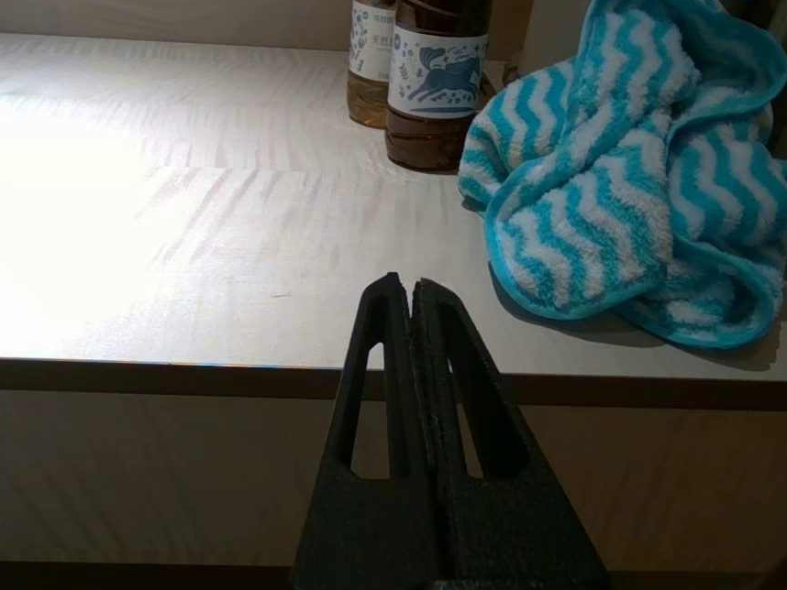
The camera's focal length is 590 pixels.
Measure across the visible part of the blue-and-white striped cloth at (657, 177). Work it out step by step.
Actual size ≈ 18.1 cm
Edge pixels: (515, 83), (785, 263)
Size in pixels = √((785 − 515)² + (263 − 83)²) = 324 px
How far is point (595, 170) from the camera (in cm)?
29.9
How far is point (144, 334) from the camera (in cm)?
27.7
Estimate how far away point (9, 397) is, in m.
0.270
